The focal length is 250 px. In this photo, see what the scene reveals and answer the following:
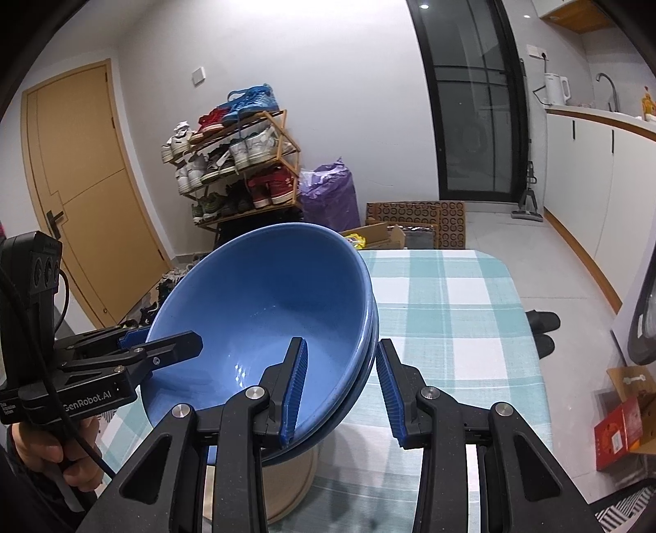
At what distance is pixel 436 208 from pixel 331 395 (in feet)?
3.878

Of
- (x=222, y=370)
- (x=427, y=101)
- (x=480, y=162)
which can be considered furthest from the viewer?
(x=480, y=162)

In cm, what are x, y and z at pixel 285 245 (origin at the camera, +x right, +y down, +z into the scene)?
(-4.3, -3.0, 19.2)

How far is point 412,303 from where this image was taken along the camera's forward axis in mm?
422

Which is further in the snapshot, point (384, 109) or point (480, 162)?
point (480, 162)

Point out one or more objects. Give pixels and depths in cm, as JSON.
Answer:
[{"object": "beige plate", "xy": [287, 484], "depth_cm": 20.3}, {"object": "table", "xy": [451, 307], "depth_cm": 39.3}]

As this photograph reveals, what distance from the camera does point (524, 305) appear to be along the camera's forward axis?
0.882 metres

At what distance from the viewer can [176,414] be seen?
0.060 meters

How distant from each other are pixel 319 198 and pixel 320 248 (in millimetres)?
820

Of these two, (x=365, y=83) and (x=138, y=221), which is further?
(x=138, y=221)

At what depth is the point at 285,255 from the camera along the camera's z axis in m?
0.196

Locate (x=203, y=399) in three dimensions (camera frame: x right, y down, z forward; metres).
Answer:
(-0.102, 0.087, 0.153)

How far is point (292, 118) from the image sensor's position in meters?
1.024

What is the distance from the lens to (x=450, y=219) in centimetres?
109.7

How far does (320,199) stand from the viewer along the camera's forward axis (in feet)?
3.074

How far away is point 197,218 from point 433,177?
1.242 meters

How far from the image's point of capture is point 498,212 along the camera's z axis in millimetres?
1598

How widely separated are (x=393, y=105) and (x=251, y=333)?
112.2 cm
